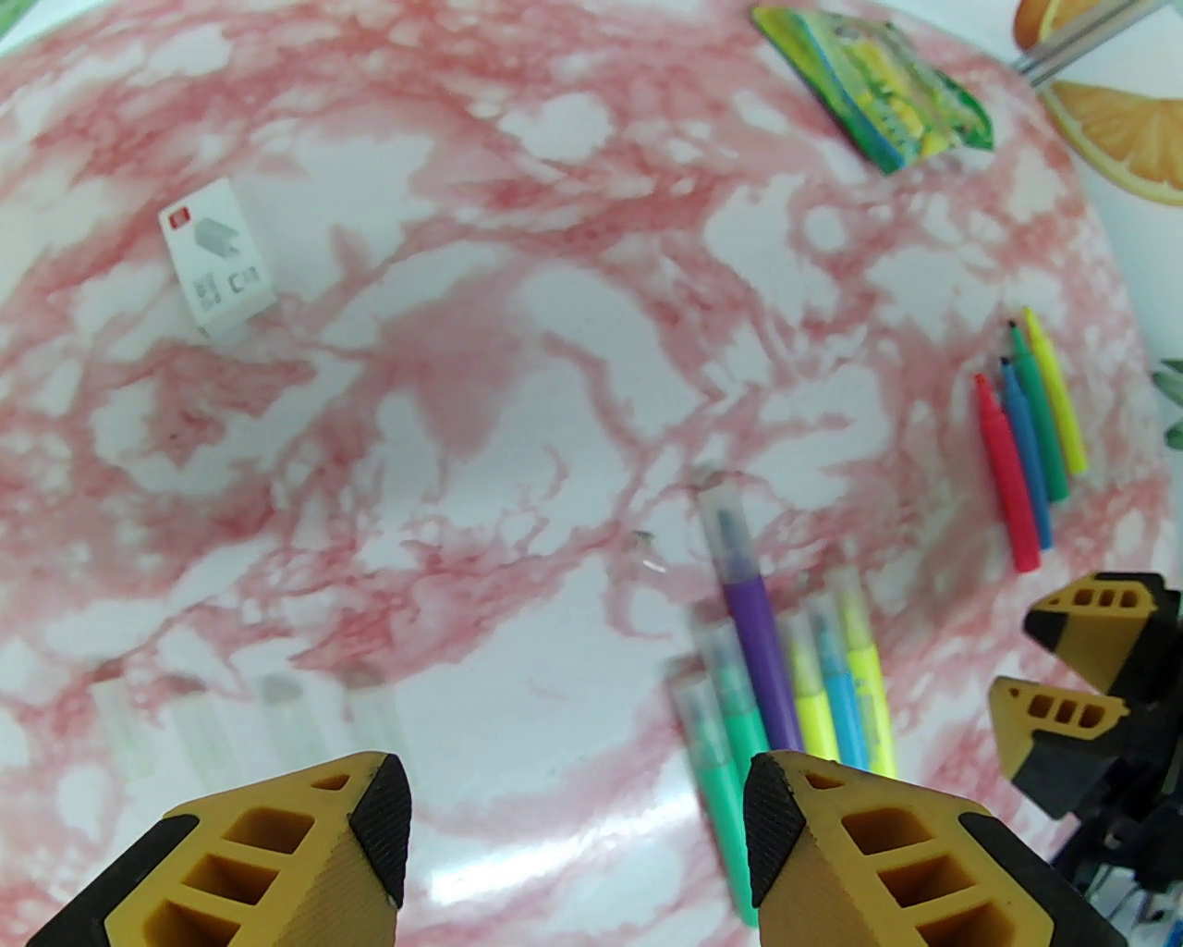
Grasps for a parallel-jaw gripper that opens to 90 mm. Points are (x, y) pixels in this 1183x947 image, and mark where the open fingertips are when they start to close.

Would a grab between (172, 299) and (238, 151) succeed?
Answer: No

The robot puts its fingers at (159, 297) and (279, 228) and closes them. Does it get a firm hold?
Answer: Yes

